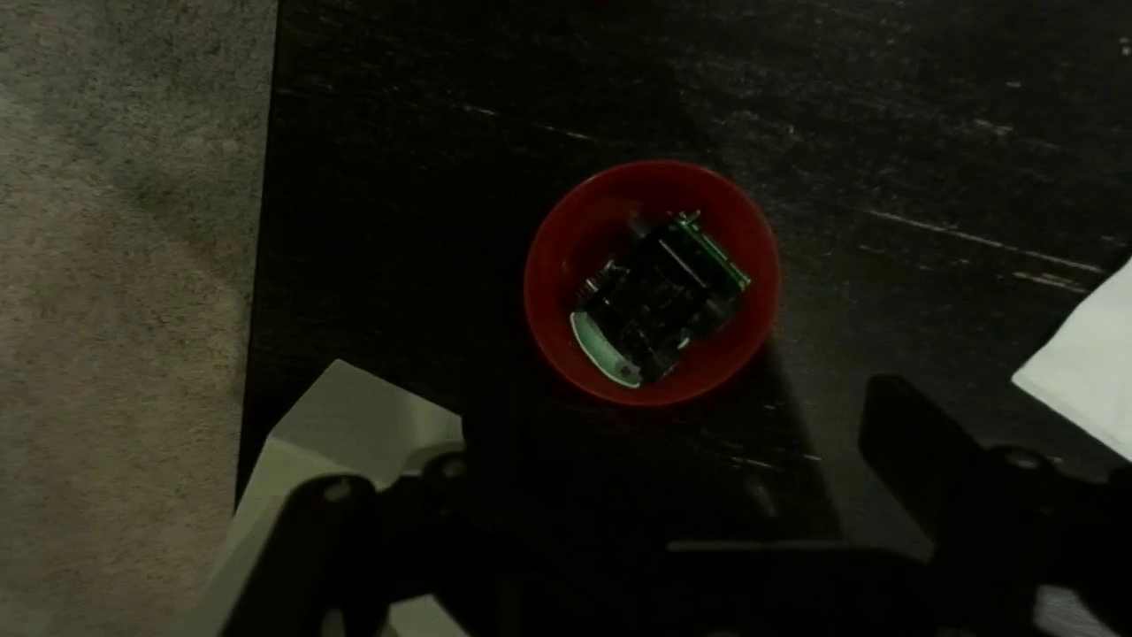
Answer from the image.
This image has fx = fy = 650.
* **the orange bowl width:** 12 centimetres
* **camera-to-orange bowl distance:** 33 centimetres
